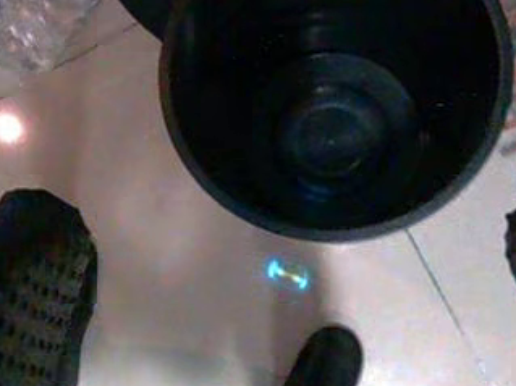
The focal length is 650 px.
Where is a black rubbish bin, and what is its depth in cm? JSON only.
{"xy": [337, 73], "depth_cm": 64.8}
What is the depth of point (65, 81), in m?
0.72
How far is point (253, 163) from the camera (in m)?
0.61
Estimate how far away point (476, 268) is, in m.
0.63
